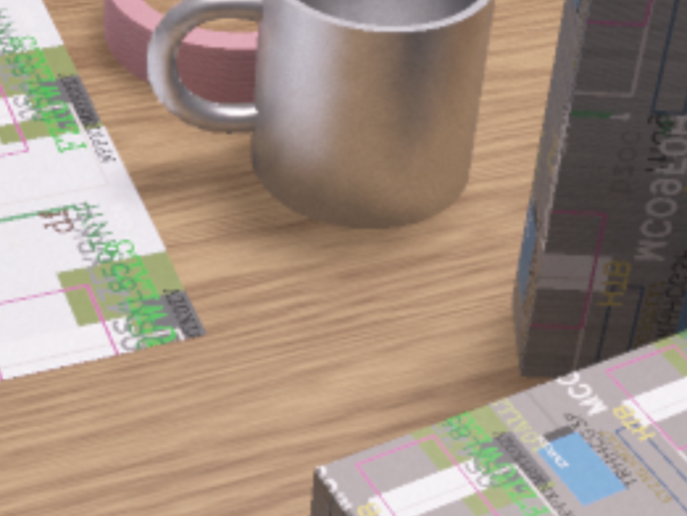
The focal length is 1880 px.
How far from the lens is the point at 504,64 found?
0.706m

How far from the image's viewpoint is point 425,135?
23.88 inches

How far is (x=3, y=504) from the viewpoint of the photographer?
525 mm

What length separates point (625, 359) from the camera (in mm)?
488

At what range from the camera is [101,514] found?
52.5cm

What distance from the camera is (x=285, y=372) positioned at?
0.573 meters

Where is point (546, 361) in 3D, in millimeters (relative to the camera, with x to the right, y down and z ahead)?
(62, 32, 574)

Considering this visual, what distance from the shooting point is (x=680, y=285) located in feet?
1.819

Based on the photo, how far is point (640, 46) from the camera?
498 millimetres

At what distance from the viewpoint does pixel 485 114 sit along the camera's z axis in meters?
0.681
